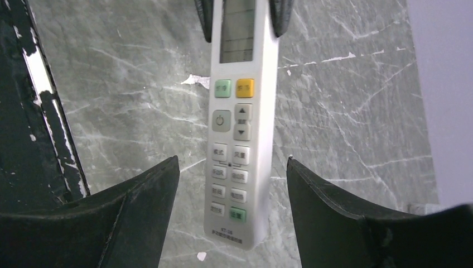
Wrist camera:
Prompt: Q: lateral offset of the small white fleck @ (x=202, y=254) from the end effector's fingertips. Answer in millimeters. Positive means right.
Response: -32

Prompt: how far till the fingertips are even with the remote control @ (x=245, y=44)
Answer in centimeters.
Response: 3.8

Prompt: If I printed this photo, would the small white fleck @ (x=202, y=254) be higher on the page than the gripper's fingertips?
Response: nope

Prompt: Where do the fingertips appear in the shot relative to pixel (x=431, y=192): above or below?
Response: above

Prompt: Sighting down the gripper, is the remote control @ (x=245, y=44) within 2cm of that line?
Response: nope

